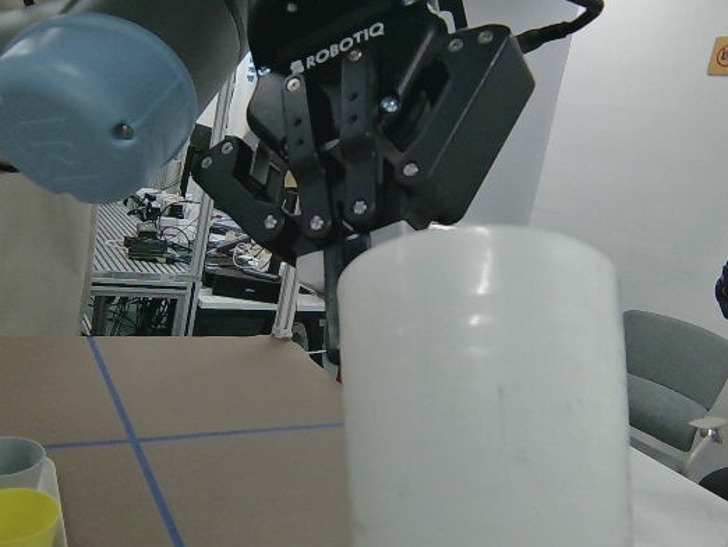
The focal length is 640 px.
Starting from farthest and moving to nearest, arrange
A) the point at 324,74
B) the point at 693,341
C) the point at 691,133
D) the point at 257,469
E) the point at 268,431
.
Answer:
the point at 691,133, the point at 693,341, the point at 268,431, the point at 257,469, the point at 324,74

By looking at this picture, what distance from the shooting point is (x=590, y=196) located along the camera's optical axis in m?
3.039

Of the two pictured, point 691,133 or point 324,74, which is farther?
point 691,133

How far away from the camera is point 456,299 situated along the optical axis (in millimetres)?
130

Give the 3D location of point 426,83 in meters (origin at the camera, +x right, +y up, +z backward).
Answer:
(0.022, 0.067, -0.224)

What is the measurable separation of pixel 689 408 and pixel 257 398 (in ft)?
5.922

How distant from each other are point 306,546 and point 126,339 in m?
0.651

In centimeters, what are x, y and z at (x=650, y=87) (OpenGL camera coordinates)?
(126.0, 81.9, -279.2)

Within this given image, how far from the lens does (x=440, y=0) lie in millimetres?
273

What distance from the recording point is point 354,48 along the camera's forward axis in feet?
0.780

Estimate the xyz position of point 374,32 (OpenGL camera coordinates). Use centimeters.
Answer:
(0.4, 9.0, -23.7)

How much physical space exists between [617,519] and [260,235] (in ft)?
0.533

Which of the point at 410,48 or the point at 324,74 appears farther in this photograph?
the point at 324,74

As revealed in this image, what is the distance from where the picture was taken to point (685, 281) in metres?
2.652

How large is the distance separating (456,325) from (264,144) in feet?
0.544

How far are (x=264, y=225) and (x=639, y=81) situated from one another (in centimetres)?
300.1

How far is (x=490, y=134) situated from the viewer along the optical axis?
0.722 ft

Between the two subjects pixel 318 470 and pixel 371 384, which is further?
pixel 318 470

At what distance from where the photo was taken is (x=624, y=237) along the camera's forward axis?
2.887 m

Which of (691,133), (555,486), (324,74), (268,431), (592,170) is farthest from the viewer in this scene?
(592,170)

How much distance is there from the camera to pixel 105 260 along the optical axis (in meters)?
1.923

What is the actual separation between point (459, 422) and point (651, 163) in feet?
9.748

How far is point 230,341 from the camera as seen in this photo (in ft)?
4.343
